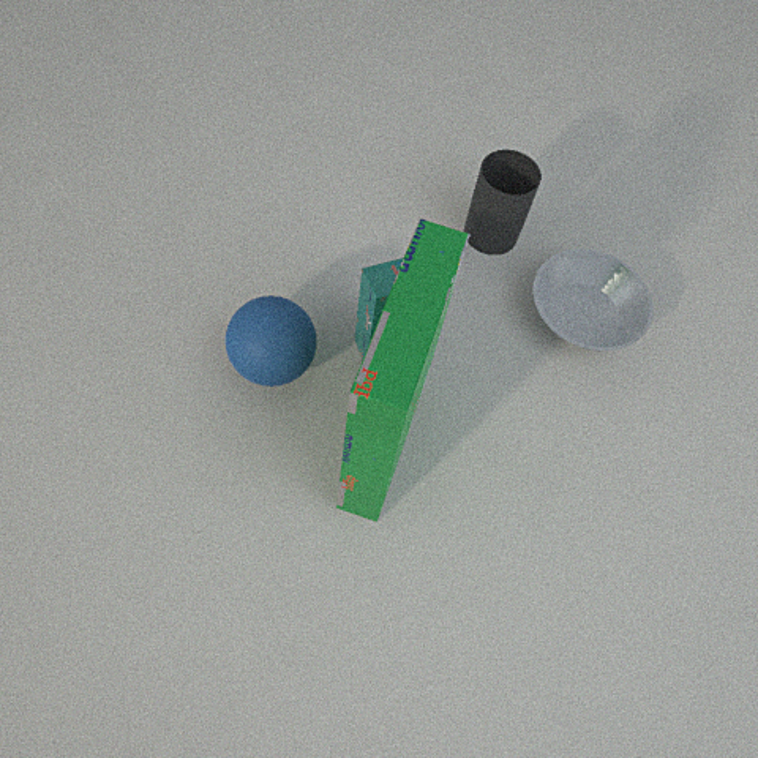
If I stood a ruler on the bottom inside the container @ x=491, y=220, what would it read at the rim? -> 74 mm
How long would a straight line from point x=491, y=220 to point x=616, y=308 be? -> 130 mm
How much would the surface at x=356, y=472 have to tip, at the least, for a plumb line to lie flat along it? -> 0 deg
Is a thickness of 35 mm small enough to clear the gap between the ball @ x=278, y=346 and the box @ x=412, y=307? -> Yes
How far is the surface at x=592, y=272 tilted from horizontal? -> 54 deg
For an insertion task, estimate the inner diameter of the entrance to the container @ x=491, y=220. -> 47 mm
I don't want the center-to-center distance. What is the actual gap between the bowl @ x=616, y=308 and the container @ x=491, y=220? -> 37 mm
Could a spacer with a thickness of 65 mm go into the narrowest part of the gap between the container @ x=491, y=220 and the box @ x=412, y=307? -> Yes
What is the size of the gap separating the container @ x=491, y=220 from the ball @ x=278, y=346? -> 172 mm
